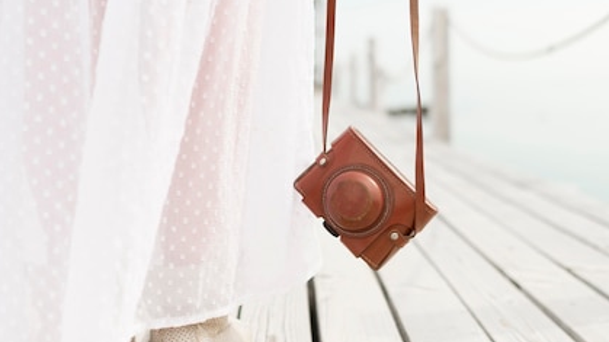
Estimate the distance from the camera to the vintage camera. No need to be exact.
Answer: 1.3 metres
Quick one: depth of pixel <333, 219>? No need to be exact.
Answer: 1.3 metres
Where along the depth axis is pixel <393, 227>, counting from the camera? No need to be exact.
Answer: 1.3 metres
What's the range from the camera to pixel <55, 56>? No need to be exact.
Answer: 1.2 metres
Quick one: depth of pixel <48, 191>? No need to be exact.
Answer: 1.2 metres
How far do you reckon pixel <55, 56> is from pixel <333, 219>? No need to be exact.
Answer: 0.3 metres
